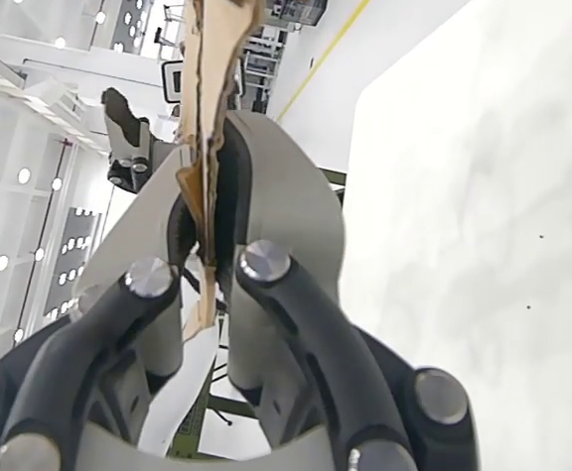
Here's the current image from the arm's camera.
Q1. How big is the depth gap between the surface at (40, 69) and the surface at (255, 363)? Report lengths in centimeters. A rough figure will do.
A1. 434 cm

Q2. How far is the surface at (315, 406) from me, looking through this camera? Report lengths in centimeters. A rough figure will do.
A2. 8 cm

Q3. If I'm looking through this camera, how far away is the surface at (202, 231)? Report lengths in centimeters. A rough figure will do.
A3. 11 cm

Q4. Depth to the surface at (8, 42), please. Report lengths in centimeters. A rough figure will do.
A4. 423 cm

